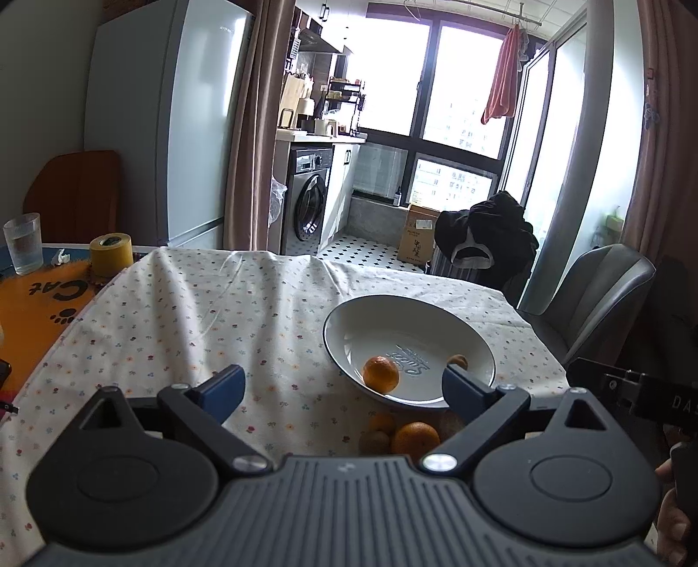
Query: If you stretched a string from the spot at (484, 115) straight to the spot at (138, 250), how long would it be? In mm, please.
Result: 2332 mm
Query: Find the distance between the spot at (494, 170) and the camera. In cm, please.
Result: Depth: 248.6 cm.
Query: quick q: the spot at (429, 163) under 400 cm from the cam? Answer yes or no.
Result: Yes
